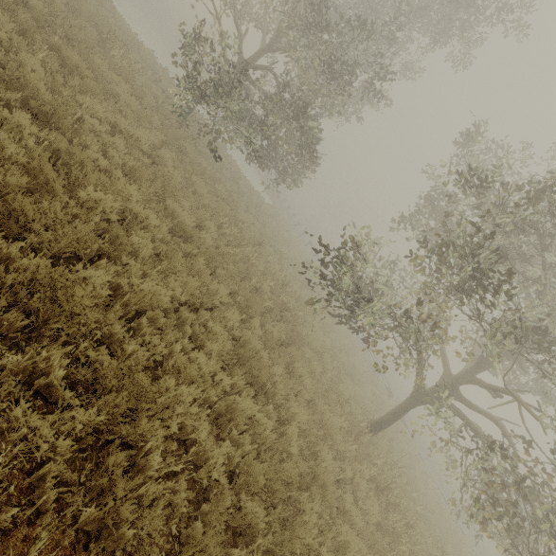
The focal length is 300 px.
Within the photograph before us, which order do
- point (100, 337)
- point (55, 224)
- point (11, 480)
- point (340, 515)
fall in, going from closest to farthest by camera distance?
1. point (11, 480)
2. point (100, 337)
3. point (55, 224)
4. point (340, 515)

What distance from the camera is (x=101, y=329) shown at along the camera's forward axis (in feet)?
12.8

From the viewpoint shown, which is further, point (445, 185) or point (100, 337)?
point (445, 185)

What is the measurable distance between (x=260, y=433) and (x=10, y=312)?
404 cm

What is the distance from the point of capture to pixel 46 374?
9.49 ft

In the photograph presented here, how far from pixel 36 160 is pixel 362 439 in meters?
10.0

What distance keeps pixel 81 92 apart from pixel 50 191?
4305 mm

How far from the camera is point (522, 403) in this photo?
24.9 ft

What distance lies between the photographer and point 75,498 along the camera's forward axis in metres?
2.64

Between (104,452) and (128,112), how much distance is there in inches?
350

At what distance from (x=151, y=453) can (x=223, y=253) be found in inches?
245

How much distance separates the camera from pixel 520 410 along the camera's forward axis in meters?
7.78

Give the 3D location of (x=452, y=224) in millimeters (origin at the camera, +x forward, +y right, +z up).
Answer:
(12739, 7331, 2273)

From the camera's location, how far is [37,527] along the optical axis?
2.39m

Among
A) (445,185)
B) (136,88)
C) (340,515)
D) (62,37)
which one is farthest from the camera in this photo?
(136,88)

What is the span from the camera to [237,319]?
21.6 ft

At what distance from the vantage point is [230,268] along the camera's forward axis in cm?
857

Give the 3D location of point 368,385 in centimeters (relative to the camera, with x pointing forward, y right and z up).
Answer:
(1560, 467, -555)

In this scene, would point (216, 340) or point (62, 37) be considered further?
point (62, 37)

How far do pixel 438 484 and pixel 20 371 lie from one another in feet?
74.5

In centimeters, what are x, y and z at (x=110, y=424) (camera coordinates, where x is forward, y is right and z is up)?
(315, -174, -152)

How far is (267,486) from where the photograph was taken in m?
4.55

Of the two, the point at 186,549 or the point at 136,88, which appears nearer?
the point at 186,549
